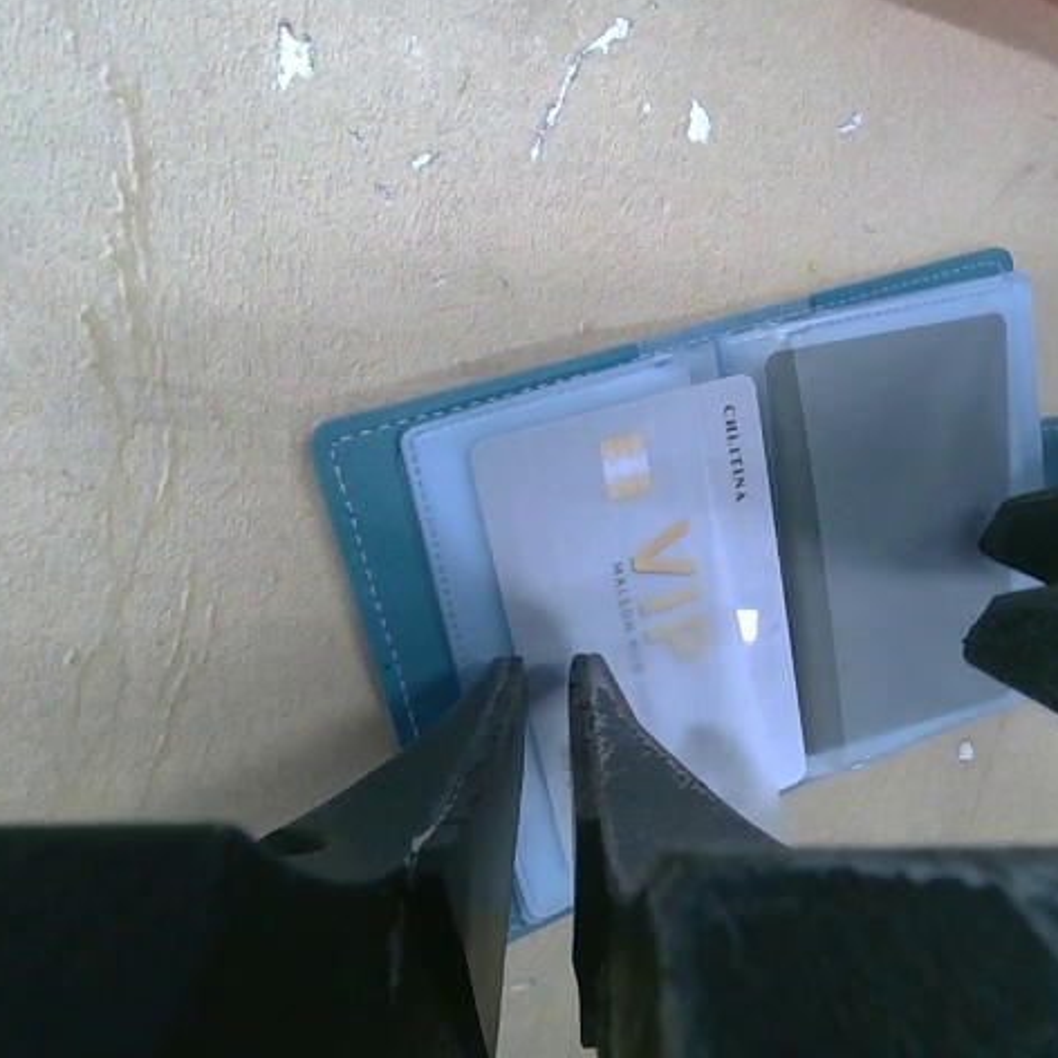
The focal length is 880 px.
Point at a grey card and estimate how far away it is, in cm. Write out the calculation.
Location: (888, 424)
Opposite edges: (882, 335), (918, 722)
Span in the image = sqrt((918 - 882)^2 + (722 - 335)^2) = 389 px
True span: about 8.4 cm
Distance from the camera = focal length * true span / span in the image = 880 * 8.4 / 389 = 19.0 cm
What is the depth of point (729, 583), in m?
0.164
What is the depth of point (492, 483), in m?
0.144
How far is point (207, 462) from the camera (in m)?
0.131
